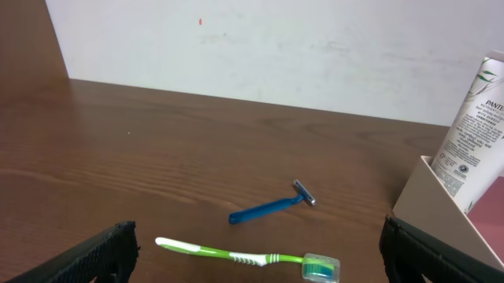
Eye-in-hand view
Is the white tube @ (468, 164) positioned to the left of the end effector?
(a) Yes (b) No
(b)
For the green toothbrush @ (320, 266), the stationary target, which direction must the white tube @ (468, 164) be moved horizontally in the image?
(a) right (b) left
(b)
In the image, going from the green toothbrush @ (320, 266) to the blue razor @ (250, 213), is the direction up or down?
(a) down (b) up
(b)
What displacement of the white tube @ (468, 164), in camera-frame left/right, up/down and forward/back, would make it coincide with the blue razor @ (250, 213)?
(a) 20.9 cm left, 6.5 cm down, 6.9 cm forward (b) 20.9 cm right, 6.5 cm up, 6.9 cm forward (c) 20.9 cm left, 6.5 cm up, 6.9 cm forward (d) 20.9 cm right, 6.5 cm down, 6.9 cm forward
(a)
